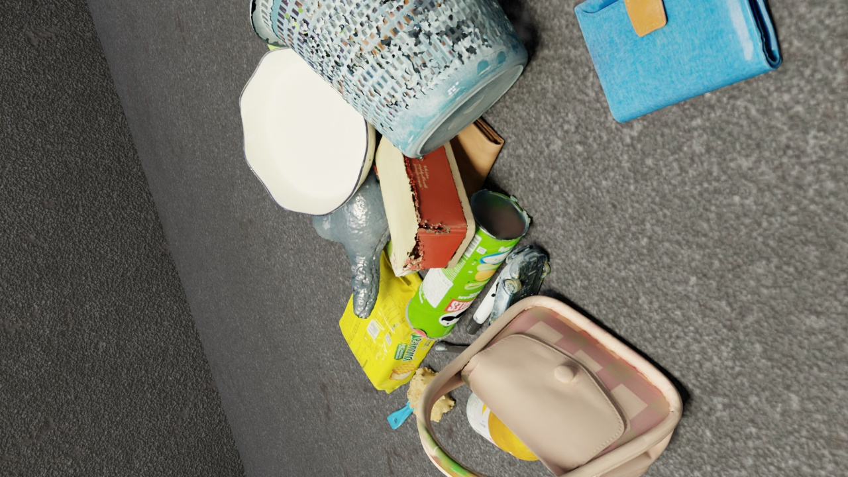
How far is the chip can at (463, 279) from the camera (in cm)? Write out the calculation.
Edge pixels: (511, 197), (427, 337)
Actual span across the line of sight ≈ 19.7 cm
Apparent span = √((511 - 427)² + (337 - 197)²) = 163 px
Focal length ≈ 610 px
Distance from the camera = focal length × actual span / apparent span = 610 × 19.7 / 163 = 73.7 cm
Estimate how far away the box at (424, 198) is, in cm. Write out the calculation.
Edge pixels: (383, 136), (404, 275)
Actual span across the line of sight ≈ 15.4 cm
Apparent span = √((404 - 383)² + (275 - 136)²) = 141 px
Distance from the camera = focal length × actual span / apparent span = 610 × 15.4 / 141 = 66.6 cm
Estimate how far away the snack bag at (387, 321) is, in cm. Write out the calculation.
Edge pixels: (421, 278), (361, 366)
Actual span across the line of sight ≈ 16.6 cm
Apparent span = √((421 - 361)² + (366 - 278)²) = 107 px
Distance from the camera = focal length × actual span / apparent span = 610 × 16.6 / 107 = 94.6 cm
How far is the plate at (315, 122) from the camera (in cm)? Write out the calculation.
Edge pixels: (245, 85), (356, 191)
Actual span across the line of sight ≈ 19.0 cm
Apparent span = √((356 - 245)² + (191 - 85)²) = 153 px
Distance from the camera = focal length × actual span / apparent span = 610 × 19.0 / 153 = 75.8 cm
